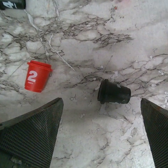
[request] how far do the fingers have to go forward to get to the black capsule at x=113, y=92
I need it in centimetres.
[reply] ~3.0 centimetres
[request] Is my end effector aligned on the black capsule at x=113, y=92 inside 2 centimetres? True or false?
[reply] false
